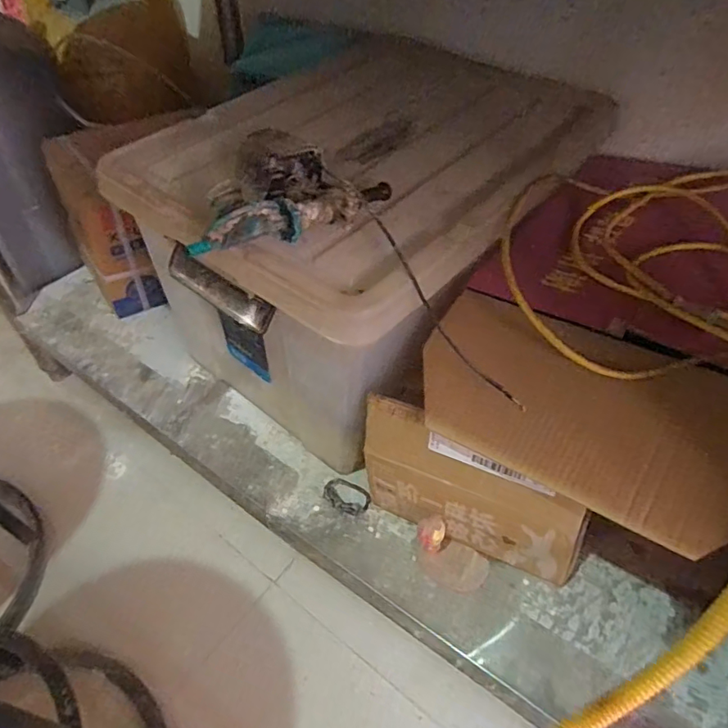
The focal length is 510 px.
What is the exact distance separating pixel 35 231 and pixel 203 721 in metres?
0.911

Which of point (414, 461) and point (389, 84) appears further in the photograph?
point (389, 84)

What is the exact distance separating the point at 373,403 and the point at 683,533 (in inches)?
11.57

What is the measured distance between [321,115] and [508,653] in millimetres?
679

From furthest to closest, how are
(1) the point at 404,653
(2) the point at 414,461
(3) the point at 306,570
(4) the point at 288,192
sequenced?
(3) the point at 306,570, (1) the point at 404,653, (2) the point at 414,461, (4) the point at 288,192

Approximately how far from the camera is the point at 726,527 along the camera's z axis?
1.347 ft

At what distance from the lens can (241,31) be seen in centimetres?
107.2

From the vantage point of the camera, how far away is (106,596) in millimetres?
729

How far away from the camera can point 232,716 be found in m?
0.618

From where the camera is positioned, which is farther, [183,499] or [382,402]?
[183,499]

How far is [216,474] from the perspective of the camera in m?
0.694

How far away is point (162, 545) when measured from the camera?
0.788 m

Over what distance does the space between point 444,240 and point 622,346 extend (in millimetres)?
202

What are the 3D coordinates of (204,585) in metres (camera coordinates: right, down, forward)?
(-0.241, 0.333, 0.748)

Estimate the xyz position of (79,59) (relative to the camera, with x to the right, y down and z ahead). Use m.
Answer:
(-0.564, -0.602, 1.001)

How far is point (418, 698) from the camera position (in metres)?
0.641

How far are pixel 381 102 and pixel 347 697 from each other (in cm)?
80.2

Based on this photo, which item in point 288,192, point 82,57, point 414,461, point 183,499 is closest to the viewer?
point 288,192

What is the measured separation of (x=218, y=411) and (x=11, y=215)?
598 millimetres

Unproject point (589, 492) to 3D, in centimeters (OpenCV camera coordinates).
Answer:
(19.3, 11.1, 45.1)

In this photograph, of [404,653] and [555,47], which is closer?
[404,653]

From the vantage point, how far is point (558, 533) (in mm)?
508

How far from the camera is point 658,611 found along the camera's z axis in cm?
55.6
